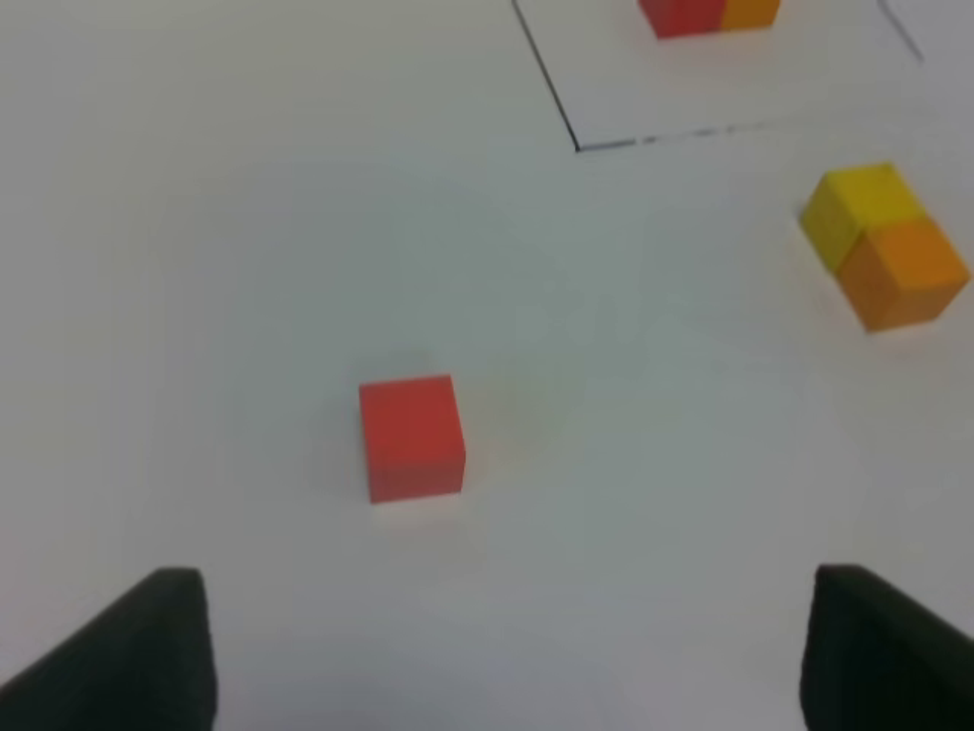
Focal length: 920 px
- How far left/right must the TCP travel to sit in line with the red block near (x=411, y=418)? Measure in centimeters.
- left 3.7 centimeters
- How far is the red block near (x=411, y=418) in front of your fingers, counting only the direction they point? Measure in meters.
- about 0.242 meters
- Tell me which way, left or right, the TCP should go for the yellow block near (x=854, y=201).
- right
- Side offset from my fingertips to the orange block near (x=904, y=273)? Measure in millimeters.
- right 193 millimeters
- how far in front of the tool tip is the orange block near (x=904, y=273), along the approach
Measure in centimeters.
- about 32.2 centimeters
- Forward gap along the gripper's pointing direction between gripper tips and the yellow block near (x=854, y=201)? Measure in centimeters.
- about 35.8 centimeters
